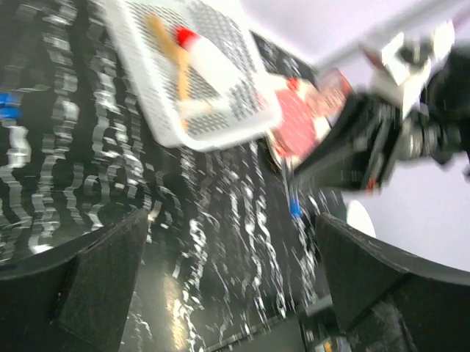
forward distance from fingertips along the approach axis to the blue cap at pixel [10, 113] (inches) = 8
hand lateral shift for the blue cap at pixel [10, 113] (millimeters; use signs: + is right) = -267
